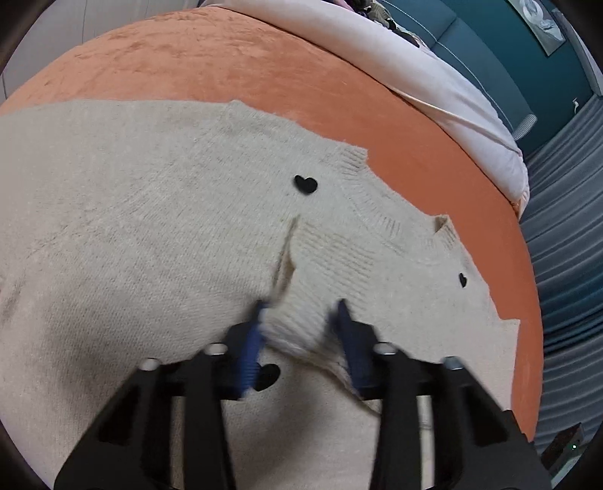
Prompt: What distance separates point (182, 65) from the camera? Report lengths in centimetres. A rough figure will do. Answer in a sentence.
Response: Measured from the camera, point (182, 65) is 20 cm away.

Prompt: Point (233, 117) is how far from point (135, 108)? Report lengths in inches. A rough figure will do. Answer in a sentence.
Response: The segment joining point (135, 108) and point (233, 117) has a length of 4 in.

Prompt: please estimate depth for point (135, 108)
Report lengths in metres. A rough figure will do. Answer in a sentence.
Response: Point (135, 108) is at a depth of 0.13 m.

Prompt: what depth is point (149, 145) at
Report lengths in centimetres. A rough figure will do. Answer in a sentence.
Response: In this image, the depth of point (149, 145) is roughly 13 cm.

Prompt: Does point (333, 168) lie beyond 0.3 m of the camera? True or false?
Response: False.

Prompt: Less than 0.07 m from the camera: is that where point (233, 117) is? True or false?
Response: False.

